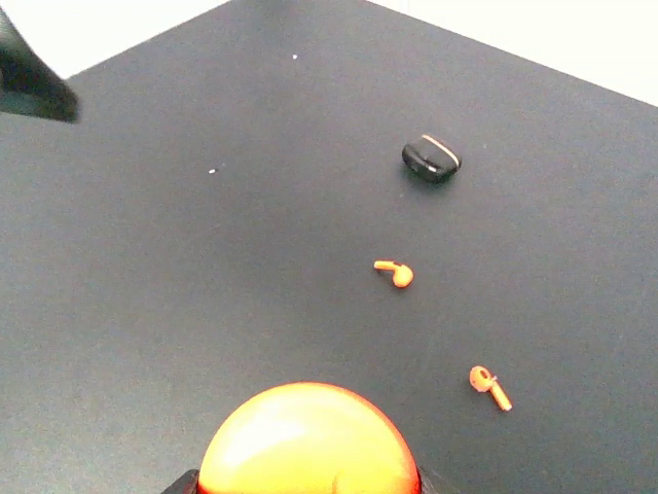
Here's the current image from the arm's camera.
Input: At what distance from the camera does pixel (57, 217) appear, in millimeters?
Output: 397 millimeters
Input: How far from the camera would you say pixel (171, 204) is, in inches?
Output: 16.1 inches
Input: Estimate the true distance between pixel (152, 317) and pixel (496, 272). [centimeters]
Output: 27.7 centimeters
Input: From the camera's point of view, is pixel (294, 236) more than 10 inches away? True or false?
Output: true
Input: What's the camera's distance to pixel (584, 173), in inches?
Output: 17.5 inches
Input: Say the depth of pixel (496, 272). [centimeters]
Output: 37.2 centimeters
